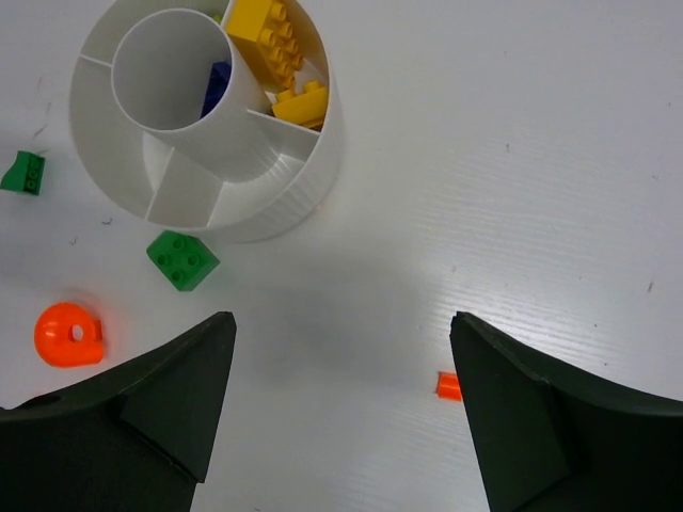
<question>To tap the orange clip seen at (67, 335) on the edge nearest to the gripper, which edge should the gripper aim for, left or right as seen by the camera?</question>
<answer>Right</answer>
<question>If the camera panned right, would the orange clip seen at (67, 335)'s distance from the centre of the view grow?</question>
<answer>Yes</answer>
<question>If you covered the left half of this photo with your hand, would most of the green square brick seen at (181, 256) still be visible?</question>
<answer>No</answer>
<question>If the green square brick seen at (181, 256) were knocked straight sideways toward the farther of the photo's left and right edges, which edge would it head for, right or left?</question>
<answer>Right</answer>
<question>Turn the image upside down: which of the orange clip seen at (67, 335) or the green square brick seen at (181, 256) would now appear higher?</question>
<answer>The orange clip</answer>
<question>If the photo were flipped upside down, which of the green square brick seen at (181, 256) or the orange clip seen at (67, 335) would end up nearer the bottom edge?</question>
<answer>The green square brick</answer>
